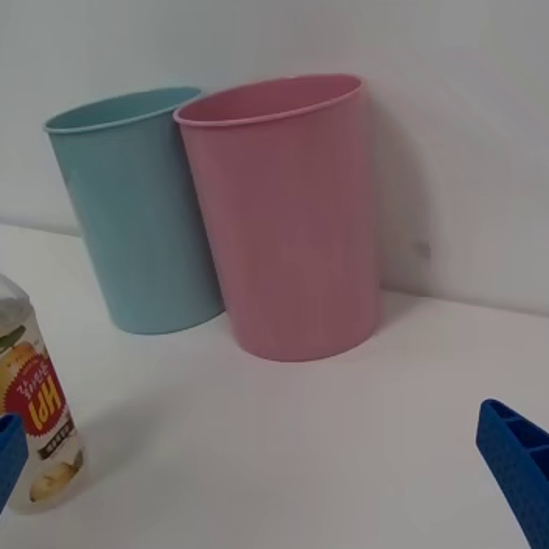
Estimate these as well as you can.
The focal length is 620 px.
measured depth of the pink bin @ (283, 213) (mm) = 491
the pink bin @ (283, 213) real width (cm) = 14.9
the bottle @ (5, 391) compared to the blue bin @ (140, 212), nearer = bottle
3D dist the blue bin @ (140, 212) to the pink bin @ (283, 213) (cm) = 15.8
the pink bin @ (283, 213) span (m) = 0.270
